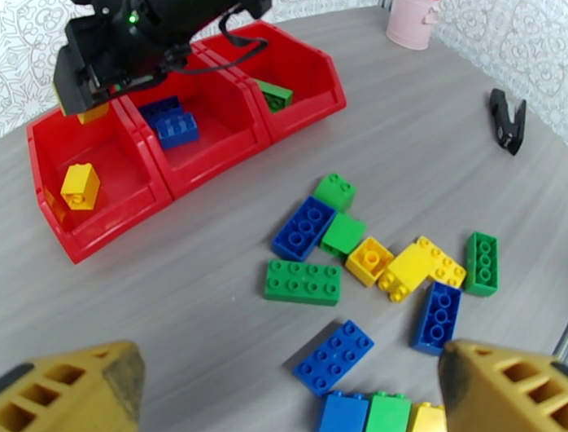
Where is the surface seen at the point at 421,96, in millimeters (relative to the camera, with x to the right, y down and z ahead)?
(219, -187, 482)

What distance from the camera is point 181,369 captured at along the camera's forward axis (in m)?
0.26

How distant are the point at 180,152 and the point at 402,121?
29.8cm

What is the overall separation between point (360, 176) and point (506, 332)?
244mm

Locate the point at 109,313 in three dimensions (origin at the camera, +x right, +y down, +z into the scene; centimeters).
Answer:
(-16.2, 9.2, 27.6)

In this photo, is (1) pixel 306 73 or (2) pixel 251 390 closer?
(2) pixel 251 390

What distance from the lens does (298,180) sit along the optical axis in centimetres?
37.3

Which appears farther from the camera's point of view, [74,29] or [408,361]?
[408,361]

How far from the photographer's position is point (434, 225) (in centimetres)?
34.8

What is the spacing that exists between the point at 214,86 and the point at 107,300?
267 millimetres

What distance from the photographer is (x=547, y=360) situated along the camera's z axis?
6.3 centimetres

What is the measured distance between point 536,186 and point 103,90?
0.54 metres

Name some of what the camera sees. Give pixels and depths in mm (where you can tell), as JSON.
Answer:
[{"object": "yellow lego", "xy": [93, 114]}, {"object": "red three-compartment tray", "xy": [188, 182], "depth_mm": 322}, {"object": "green lego", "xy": [274, 96]}]

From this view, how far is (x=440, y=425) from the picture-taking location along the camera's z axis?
20.6 centimetres

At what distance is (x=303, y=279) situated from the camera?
0.951 feet

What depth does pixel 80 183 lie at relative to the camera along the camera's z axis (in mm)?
313

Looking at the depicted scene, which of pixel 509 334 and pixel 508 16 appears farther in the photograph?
pixel 508 16

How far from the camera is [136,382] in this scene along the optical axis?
88mm
